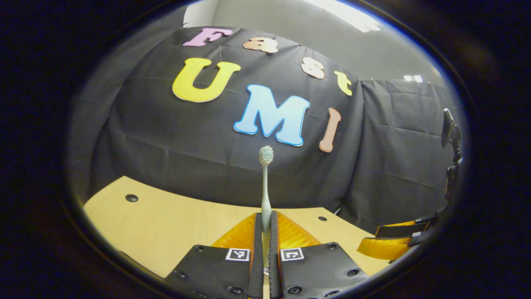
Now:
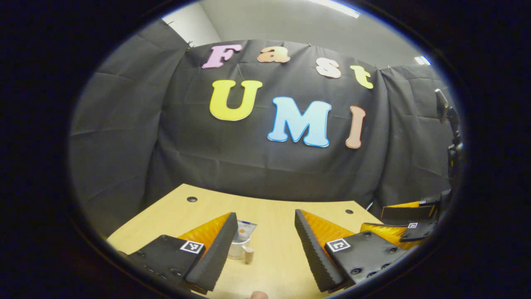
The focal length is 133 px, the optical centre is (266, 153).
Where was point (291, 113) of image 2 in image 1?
[265, 104]
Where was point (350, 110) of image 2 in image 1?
[328, 111]
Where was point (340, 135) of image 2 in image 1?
[315, 135]
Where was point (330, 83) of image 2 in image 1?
[312, 82]
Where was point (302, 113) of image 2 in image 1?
[277, 106]
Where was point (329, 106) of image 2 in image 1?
[308, 104]
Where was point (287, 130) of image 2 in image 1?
[258, 121]
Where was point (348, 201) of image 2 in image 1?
[317, 208]
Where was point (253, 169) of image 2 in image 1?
[210, 165]
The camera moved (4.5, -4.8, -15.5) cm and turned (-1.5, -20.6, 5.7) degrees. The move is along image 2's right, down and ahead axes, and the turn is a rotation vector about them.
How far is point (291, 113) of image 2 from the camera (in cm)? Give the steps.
Match in image 1: (265, 104)
Lens distortion: too large to triangulate
Depth by eye ≈ 79.2 cm
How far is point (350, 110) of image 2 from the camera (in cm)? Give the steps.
Match in image 1: (328, 111)
Lens distortion: too large to triangulate
Depth by eye ≈ 76.0 cm
